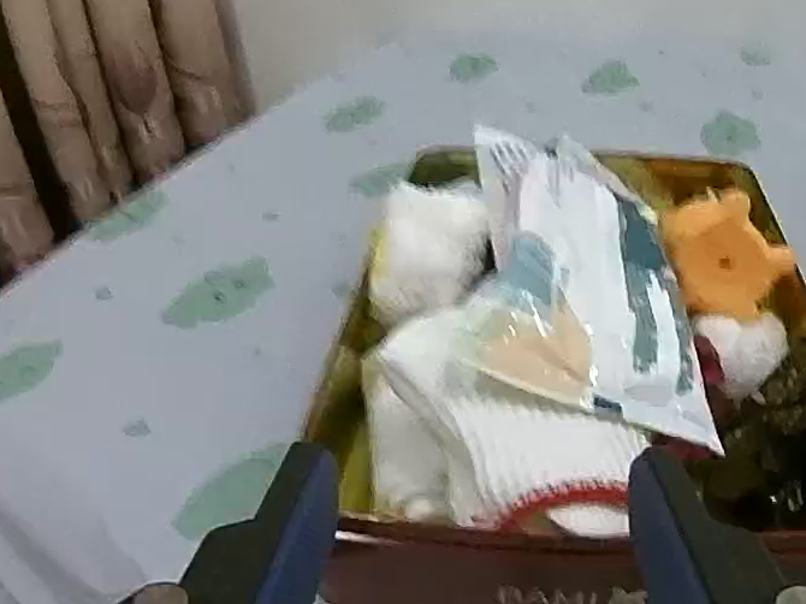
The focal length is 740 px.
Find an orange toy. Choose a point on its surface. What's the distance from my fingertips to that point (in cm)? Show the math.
Where the fingertips would meet: at (479, 452), depth ≈ 13.1 cm
Orange toy: at (723, 259), depth ≈ 28.9 cm
Forward = object depth − fingertip depth = 28.9 − 13.1 = 15.8 cm
Right of the fingertips ≈ 9.9 cm
Down from the fingertips ≈ -3.5 cm
Total distance = √(forward² + right² + down²) = √(15.8² + 9.9² + (-3.5)²) = 19.0 cm
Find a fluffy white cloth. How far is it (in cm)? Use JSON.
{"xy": [430, 253], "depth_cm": 28.6}
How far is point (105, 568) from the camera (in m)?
0.238
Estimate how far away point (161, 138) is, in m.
0.815
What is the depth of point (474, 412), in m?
0.210
